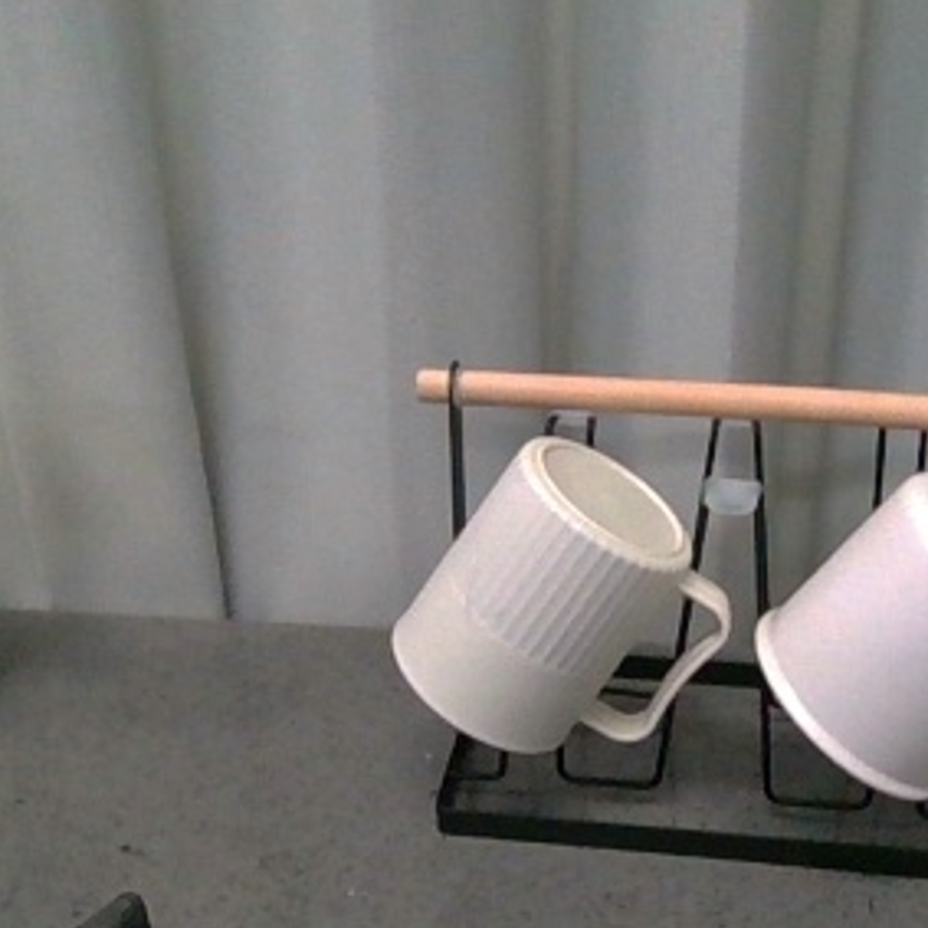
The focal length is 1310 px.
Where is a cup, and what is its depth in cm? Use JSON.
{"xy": [552, 585], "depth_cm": 46.3}
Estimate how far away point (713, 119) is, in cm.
55.1
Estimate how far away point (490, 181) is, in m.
0.574
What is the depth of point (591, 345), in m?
0.629
